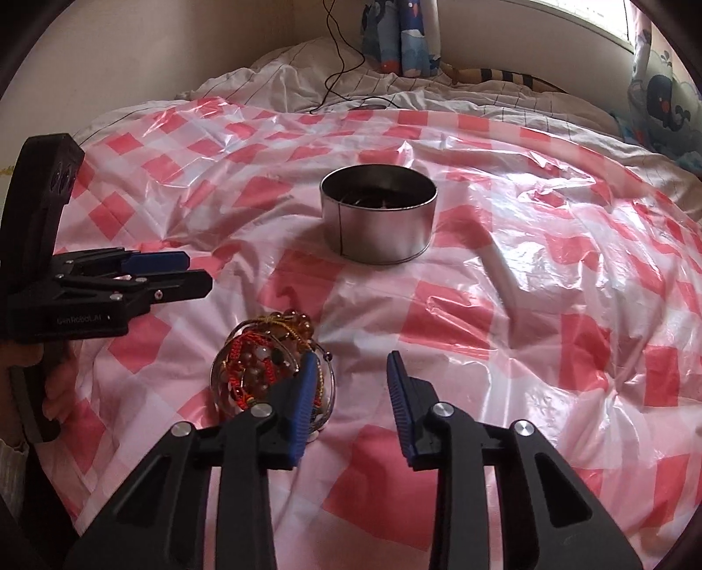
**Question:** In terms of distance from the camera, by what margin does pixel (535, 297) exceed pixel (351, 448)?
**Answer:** 0.039 m

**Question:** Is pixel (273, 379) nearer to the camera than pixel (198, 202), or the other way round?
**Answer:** pixel (273, 379)

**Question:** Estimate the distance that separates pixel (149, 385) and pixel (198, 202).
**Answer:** 0.249 m

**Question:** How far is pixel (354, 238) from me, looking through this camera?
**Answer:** 0.206 m

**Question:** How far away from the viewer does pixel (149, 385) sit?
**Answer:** 0.146 m

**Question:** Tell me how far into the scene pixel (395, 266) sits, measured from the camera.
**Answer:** 0.208 m

